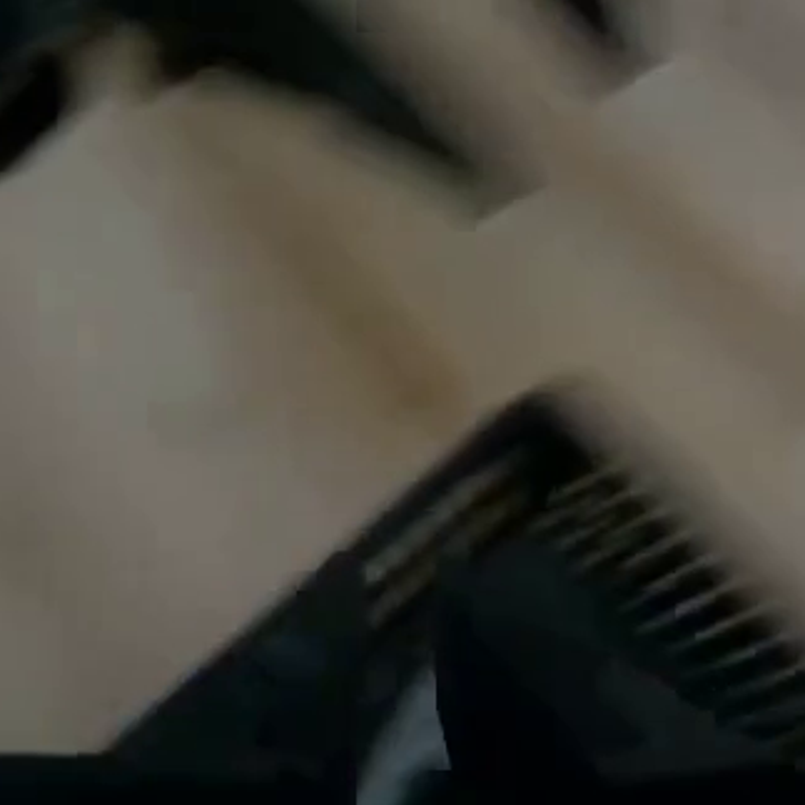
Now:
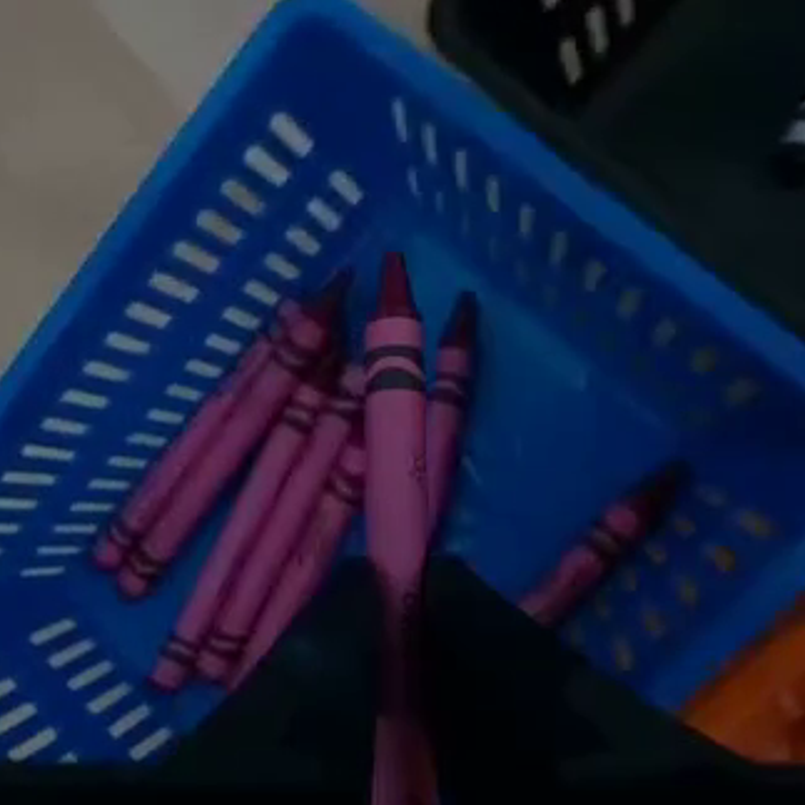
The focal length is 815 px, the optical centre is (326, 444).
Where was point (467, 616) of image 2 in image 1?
on the gripper
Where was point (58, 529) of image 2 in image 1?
out of view
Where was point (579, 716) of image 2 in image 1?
on the gripper
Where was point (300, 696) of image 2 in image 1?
on the gripper
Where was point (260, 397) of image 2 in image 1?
out of view
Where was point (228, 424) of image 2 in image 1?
out of view
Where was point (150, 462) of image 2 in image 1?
out of view
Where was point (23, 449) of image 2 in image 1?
out of view
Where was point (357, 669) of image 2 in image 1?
on the gripper
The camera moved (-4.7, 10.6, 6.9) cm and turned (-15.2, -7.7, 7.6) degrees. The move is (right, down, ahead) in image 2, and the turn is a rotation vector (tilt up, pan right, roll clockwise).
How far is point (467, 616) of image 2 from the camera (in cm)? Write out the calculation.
Match in image 1: it moves with the camera, so can't triangulate
Estimated depth ≈ 8.3 cm
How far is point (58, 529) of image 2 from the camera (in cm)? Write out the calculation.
Match in image 1: out of view, so can't triangulate
Estimated depth ≈ 18.1 cm
